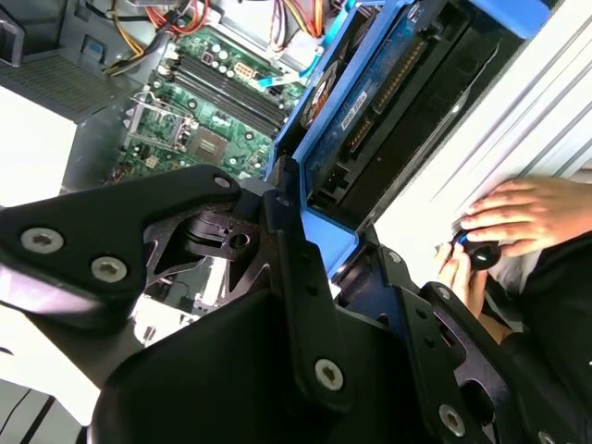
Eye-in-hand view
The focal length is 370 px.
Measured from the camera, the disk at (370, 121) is 123 mm away.
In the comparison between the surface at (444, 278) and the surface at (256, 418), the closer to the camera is the surface at (256, 418).
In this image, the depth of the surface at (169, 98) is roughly 421 mm.
